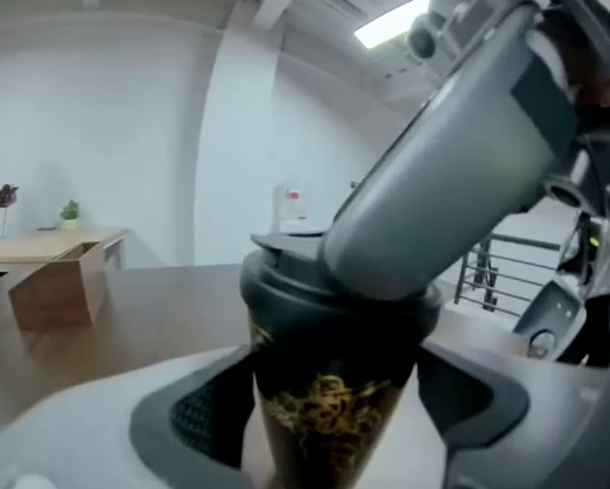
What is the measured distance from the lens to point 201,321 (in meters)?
0.348

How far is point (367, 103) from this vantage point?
227.3 centimetres

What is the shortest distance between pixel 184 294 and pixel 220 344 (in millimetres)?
222

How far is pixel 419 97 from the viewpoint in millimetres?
2468

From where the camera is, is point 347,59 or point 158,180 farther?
point 347,59

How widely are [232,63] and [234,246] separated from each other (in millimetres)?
1546

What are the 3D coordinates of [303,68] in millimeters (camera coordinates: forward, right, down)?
(1803, -54, -1867)

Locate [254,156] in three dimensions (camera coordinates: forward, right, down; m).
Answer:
(1.646, -0.433, -0.739)

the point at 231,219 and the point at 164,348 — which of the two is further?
the point at 231,219

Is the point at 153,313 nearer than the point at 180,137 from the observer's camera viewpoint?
Yes

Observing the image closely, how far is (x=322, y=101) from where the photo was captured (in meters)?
2.003

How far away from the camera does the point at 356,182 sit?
2458 millimetres

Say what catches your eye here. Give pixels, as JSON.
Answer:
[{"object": "travel cup", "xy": [324, 439]}]

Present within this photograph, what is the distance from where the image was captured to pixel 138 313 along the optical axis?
13.19 inches

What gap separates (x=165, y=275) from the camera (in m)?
0.552

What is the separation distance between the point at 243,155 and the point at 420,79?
87.44 inches

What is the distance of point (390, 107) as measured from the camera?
2.464m

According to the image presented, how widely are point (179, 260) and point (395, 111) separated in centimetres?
327.9
